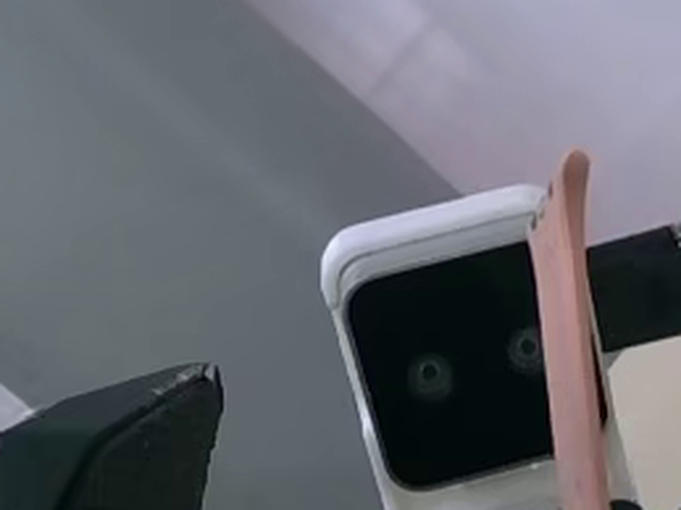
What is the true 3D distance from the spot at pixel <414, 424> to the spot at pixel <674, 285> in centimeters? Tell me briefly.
Close to 5.3 cm.

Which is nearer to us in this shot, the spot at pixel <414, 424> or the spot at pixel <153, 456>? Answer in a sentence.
The nearer one is the spot at pixel <153, 456>.

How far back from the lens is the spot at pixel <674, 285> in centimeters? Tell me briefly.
18.1 cm from the camera.

